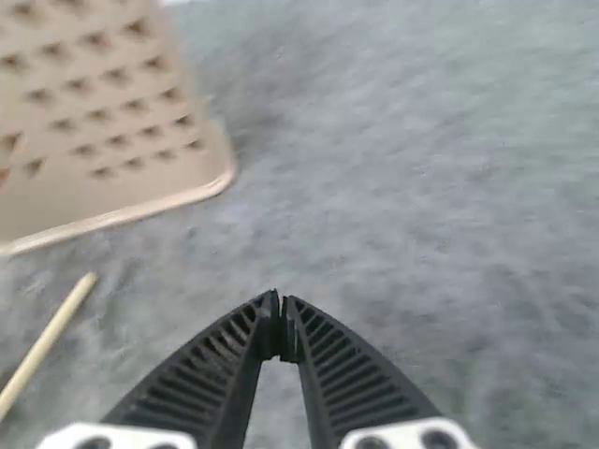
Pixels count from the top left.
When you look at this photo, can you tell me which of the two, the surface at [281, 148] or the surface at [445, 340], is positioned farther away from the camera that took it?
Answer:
I think the surface at [281, 148].
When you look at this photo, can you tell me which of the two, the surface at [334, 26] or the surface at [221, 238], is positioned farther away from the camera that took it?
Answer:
I think the surface at [334, 26].
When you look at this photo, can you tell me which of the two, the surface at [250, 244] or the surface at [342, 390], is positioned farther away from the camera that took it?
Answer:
I think the surface at [250, 244].
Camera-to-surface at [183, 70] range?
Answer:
Approximately 0.191 meters.
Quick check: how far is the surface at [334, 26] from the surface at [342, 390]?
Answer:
Best guess: 0.320 meters.
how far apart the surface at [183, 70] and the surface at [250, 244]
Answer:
Around 0.085 meters, point to point.
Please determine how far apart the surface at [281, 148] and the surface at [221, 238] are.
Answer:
About 0.065 meters, straight-line.
